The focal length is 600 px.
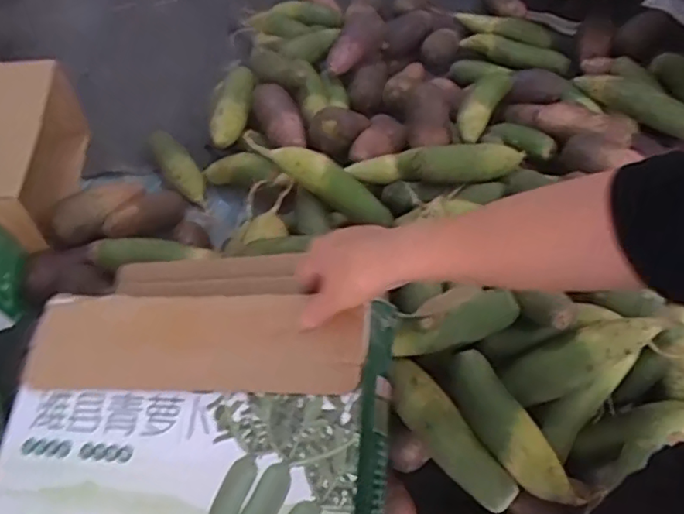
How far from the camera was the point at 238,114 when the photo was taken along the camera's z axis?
3.427ft

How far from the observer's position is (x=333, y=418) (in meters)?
0.49

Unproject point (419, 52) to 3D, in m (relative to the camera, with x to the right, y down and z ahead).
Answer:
(0.172, -0.452, 1.319)

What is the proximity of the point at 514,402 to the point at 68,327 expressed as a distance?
48.6 centimetres

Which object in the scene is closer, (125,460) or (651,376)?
(125,460)

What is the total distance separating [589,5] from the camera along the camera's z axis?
1.45m

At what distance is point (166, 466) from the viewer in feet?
1.69

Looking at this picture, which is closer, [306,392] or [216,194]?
[306,392]

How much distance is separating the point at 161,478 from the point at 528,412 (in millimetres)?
410

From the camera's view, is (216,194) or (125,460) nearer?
(125,460)

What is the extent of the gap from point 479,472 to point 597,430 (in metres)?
0.16

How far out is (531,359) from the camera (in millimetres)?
708

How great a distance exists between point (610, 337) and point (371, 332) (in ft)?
1.02

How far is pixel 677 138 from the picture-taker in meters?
1.04

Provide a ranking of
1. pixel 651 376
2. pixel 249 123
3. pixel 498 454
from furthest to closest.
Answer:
pixel 249 123, pixel 651 376, pixel 498 454

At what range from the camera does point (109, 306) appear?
0.60 metres

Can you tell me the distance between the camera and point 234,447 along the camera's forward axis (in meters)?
0.51

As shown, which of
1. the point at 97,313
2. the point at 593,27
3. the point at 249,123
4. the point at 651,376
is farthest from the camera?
the point at 593,27

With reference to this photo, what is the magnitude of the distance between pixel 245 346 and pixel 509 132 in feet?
2.18

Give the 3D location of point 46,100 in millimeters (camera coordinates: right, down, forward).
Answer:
(-535, -284, 1081)

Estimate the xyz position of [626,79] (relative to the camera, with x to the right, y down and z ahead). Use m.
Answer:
(0.516, -0.322, 1.084)

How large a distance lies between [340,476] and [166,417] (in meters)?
0.17

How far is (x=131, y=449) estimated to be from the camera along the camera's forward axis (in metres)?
0.53
